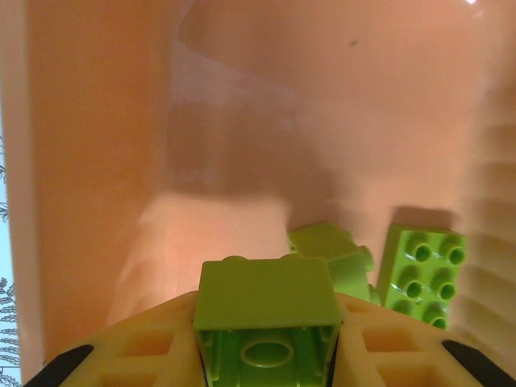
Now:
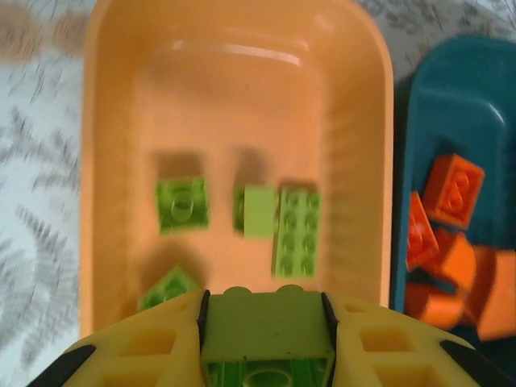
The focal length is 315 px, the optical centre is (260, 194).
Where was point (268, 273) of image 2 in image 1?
hidden
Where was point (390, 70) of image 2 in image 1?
out of view
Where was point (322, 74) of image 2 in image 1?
[506, 16]
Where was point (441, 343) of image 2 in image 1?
on the gripper
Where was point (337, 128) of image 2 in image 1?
[515, 125]
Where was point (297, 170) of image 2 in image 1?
[426, 195]
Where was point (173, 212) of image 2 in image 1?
hidden
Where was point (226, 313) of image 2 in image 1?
on the gripper
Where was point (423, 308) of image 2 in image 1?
out of view
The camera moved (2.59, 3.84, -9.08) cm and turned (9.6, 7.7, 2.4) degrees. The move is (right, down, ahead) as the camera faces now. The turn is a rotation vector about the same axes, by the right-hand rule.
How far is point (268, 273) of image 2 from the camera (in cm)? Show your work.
Match in image 1: hidden, so can't triangulate
Estimated depth ≈ 23.0 cm
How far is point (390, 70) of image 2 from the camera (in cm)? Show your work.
Match in image 1: out of view, so can't triangulate
Estimated depth ≈ 18.4 cm
